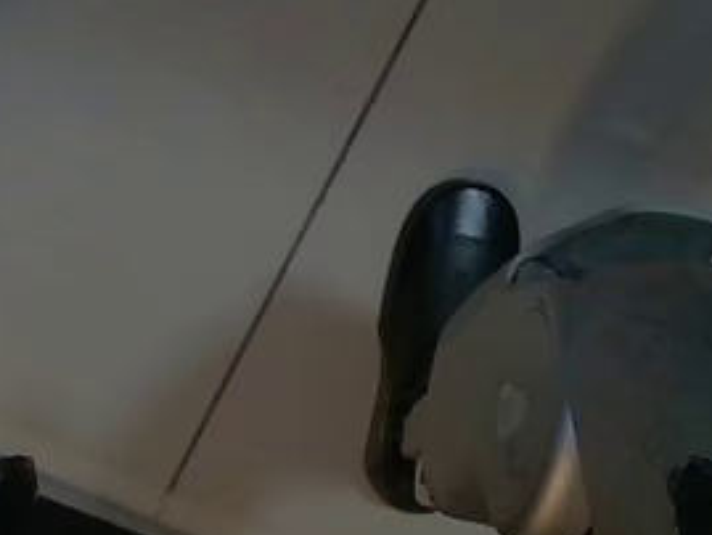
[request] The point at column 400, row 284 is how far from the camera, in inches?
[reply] Roughly 23.2 in.
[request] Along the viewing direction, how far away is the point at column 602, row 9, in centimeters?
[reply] It's roughly 56.9 cm from the lens.
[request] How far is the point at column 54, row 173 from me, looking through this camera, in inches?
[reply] I'd estimate 22.8 in.
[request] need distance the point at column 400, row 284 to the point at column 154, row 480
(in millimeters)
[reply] Looks like 190 mm.
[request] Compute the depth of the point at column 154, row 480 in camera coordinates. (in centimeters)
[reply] The camera is 61.7 cm from the point at column 154, row 480.
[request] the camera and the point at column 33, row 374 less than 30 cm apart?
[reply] no
